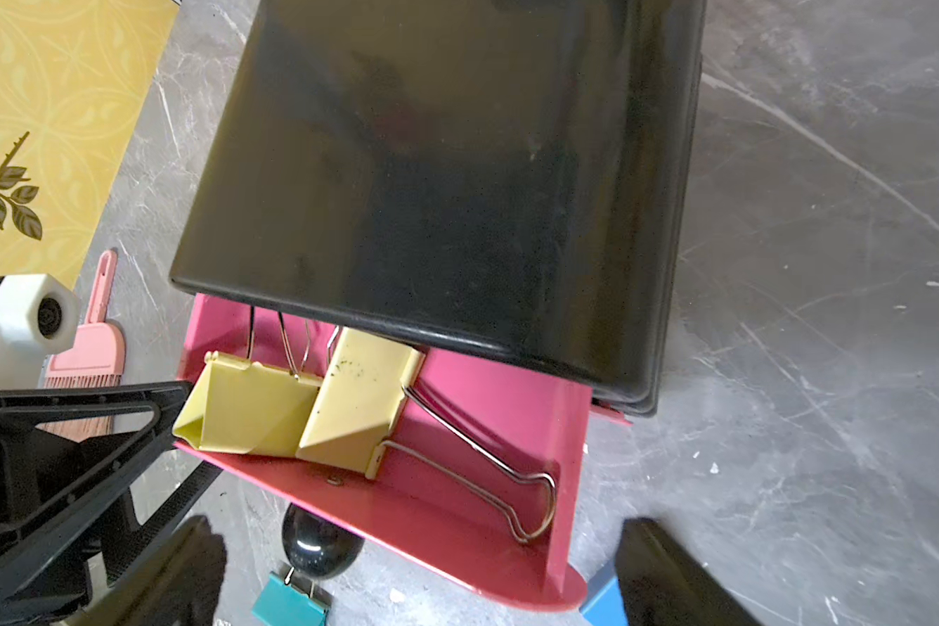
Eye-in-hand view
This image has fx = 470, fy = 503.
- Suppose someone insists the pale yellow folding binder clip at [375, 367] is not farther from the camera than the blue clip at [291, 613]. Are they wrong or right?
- right
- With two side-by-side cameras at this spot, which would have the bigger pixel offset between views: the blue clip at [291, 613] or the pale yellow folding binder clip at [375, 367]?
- the pale yellow folding binder clip
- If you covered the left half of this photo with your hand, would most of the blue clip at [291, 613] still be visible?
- no
